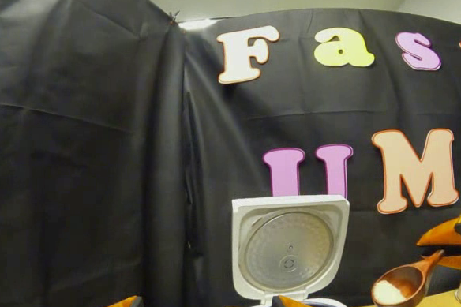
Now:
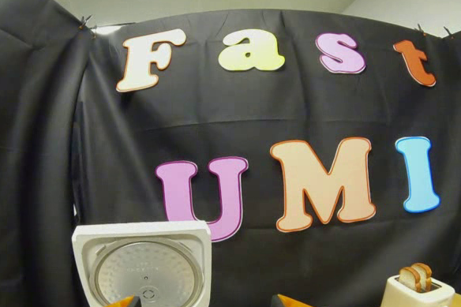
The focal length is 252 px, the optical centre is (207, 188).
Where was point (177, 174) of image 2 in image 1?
[285, 160]
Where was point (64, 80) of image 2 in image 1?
[169, 71]
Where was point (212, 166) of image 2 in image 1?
[319, 152]
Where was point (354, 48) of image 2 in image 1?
[429, 46]
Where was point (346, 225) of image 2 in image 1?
[435, 209]
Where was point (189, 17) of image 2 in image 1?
[276, 15]
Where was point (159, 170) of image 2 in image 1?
[266, 157]
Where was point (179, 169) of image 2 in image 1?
[287, 155]
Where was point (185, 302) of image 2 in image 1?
[317, 272]
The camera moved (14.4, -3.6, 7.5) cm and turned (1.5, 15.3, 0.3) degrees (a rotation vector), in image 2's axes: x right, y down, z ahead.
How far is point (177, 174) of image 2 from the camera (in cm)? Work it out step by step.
Same point in image 1: (285, 160)
Lens distortion: too large to triangulate
Depth by eye ≈ 79.7 cm
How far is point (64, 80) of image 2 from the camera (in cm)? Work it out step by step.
Same point in image 1: (169, 71)
Lens distortion: too large to triangulate
Depth by eye ≈ 74.2 cm
